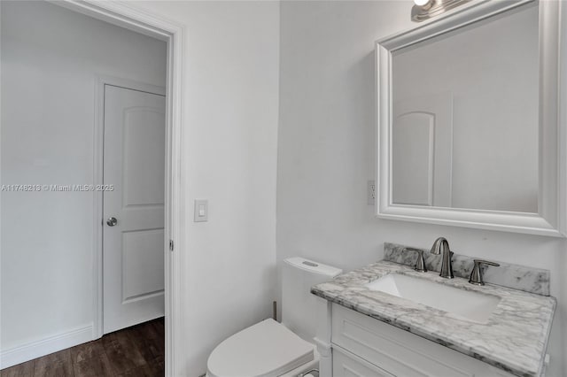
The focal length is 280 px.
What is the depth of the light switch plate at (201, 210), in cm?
152.1
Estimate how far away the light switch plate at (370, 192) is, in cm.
132.9
